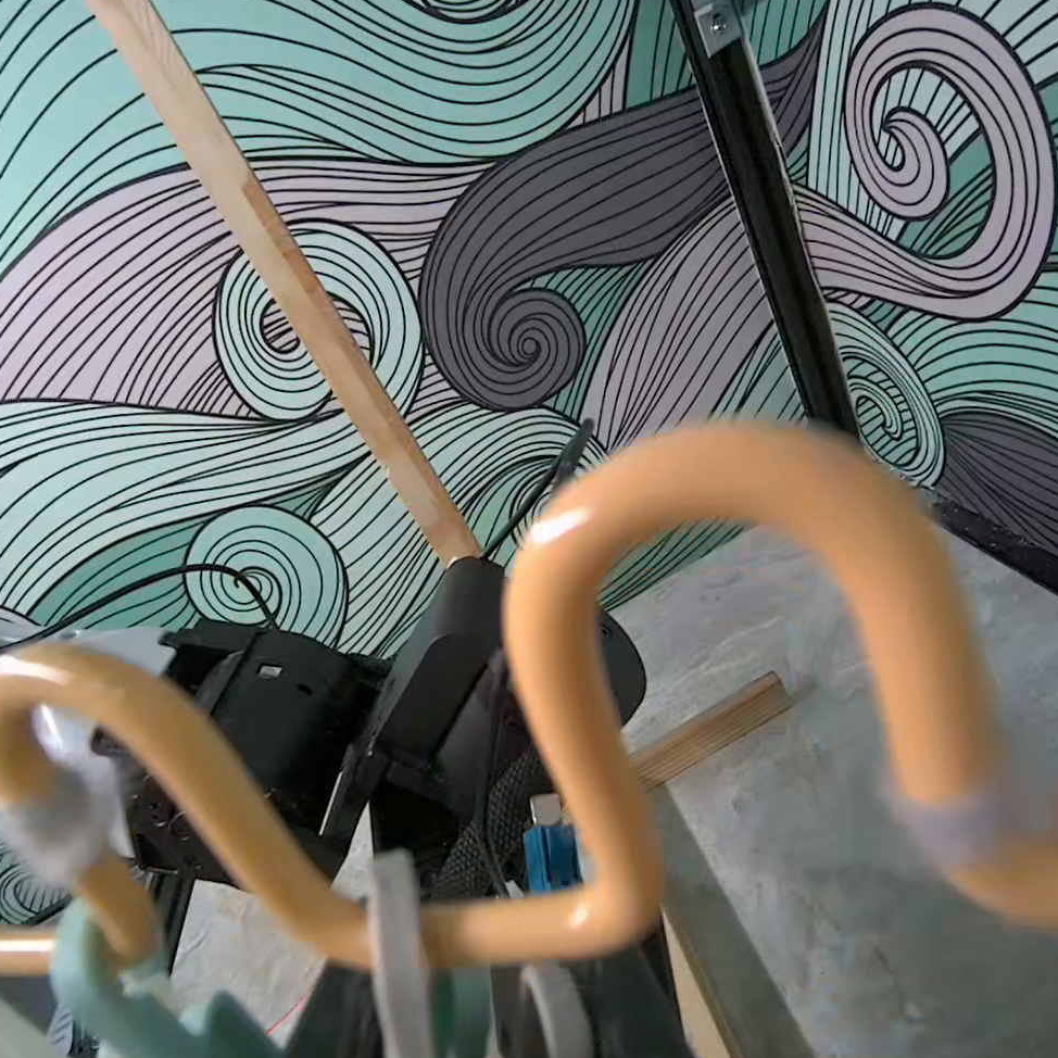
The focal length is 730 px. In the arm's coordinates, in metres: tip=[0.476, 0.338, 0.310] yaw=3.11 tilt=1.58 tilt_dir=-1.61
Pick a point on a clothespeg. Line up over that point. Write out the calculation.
Clothespeg: pixel (405, 1010)
Where the gripper would land: (477, 986)
Offset right in the picture: about 0.005 m (measured in the arm's xy plane; from this camera angle, the point appears left of the landing spot)
Offset up in the picture: about -0.018 m
Picture right, in the arm's axes = (cos(yaw), sin(yaw)) = (cos(3.11), sin(3.11)) = (-1.000, 0.032)
Picture up, in the arm's axes = (-sin(yaw), cos(yaw)) = (-0.032, -1.000)
Move = offset right * picture right + offset up * picture up = 0.005 * (-1.000, 0.032) + (-0.018) * (-0.032, -1.000) = (-0.004, 0.018) m
Target = tip + move = (0.476, 0.338) + (-0.004, 0.018) = (0.472, 0.356) m
Distance to move = sqrt((-0.004)^2 + 0.018^2) = 0.018 m
Lined up before moving (within 0.02 m)? 0.018 < 0.02, so yes
